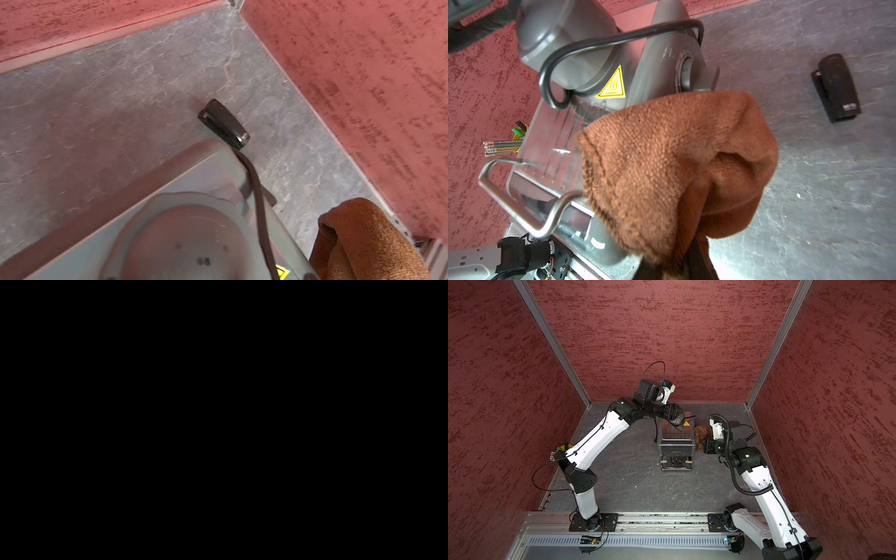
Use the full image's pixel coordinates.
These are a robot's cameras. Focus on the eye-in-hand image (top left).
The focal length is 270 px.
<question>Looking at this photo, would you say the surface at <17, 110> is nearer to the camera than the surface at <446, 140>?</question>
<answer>yes</answer>
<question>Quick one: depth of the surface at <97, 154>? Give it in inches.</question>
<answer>16.6 inches</answer>
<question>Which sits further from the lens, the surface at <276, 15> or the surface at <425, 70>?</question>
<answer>the surface at <276, 15></answer>
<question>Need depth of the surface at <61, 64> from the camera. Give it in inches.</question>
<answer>17.9 inches</answer>
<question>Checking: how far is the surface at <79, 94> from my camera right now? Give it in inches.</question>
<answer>17.6 inches</answer>
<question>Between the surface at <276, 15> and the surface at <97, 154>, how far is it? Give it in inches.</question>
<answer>20.9 inches</answer>
